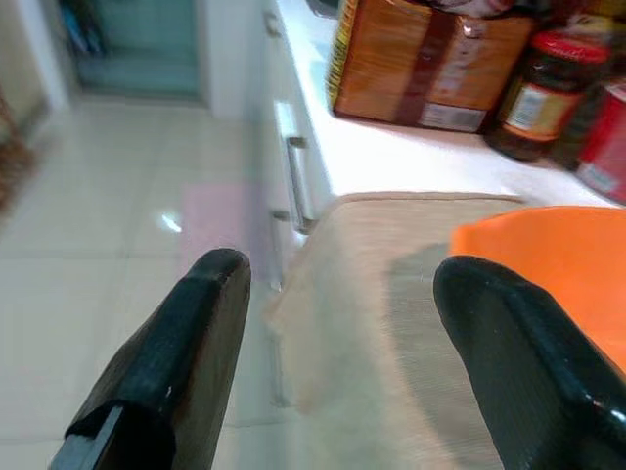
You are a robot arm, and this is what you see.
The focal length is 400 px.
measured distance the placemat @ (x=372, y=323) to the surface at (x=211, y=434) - 17.1 centimeters
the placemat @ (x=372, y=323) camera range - 23.2 centimeters
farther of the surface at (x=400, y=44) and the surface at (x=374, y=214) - The surface at (x=400, y=44)
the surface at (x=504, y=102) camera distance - 41.1 centimeters
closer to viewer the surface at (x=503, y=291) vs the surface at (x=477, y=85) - The surface at (x=503, y=291)
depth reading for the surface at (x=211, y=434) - 6.9 centimeters
